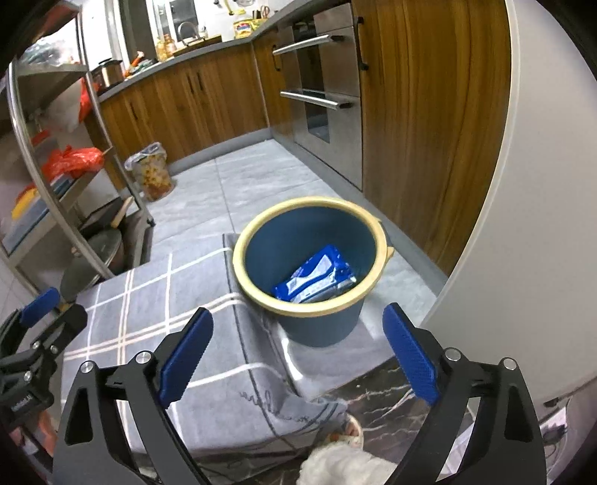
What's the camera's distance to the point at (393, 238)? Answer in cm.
67.1 centimeters
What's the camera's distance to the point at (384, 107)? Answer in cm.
44.5 centimeters
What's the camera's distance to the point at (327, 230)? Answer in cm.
49.4 centimeters
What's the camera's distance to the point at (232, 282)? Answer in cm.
38.5 centimeters
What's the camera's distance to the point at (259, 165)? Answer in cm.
124.1 centimeters
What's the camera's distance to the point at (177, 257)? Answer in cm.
45.6 centimeters
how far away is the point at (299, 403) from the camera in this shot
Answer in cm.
27.4 centimeters
